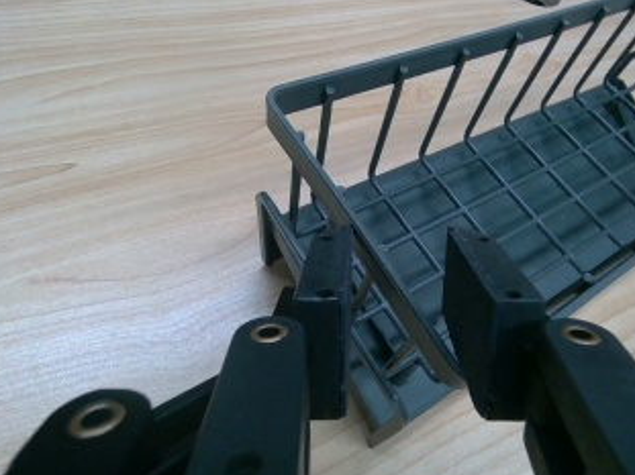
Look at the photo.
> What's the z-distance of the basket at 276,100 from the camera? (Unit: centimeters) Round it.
Around 13cm
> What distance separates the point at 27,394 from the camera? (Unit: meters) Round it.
Around 0.17m
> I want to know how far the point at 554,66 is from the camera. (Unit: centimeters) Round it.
Around 32cm
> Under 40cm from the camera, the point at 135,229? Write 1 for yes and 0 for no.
1
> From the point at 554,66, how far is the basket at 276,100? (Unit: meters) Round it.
Around 0.28m
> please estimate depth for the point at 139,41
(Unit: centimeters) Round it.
Around 28cm
